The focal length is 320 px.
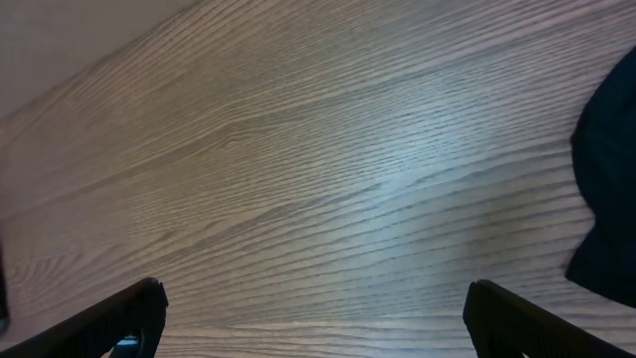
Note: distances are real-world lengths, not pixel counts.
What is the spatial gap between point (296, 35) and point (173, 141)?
7.78 inches

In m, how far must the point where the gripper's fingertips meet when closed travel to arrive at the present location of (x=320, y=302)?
0.24

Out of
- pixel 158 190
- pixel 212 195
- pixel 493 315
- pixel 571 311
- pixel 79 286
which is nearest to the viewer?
pixel 493 315

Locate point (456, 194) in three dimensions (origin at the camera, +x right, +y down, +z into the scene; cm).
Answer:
(11.9, 1.4, 27.1)

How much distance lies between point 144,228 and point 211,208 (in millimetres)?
114

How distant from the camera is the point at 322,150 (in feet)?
1.05

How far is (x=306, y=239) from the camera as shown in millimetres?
327

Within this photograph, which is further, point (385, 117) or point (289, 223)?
point (289, 223)

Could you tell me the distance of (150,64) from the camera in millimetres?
410

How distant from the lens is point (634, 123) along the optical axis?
0.724ft

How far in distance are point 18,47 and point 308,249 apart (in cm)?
42.4

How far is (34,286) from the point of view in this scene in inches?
20.40

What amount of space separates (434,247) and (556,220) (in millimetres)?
92

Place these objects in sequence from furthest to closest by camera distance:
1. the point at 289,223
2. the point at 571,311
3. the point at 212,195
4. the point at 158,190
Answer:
the point at 158,190 → the point at 212,195 → the point at 289,223 → the point at 571,311

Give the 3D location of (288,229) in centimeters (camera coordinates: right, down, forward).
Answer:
(-2.7, 5.3, 33.4)

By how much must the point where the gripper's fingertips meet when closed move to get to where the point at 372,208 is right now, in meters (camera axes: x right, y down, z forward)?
(0.053, -0.006, 0.205)

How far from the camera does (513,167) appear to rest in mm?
254

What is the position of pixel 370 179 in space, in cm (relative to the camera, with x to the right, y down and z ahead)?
(5.1, 0.2, 30.0)

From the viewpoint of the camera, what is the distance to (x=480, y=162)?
0.26 m

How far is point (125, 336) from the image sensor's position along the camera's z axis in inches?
3.03

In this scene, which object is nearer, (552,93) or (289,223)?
(552,93)

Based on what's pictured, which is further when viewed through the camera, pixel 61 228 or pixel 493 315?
pixel 61 228

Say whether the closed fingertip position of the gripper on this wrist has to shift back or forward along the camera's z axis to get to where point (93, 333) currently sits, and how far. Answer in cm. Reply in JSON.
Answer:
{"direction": "back", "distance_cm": 2.9}

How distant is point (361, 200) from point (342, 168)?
1.39 inches

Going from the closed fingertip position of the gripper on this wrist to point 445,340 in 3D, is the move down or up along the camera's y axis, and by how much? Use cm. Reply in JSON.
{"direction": "down", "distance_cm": 10.5}

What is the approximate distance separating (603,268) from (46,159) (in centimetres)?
69.4

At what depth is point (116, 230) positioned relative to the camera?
439 mm
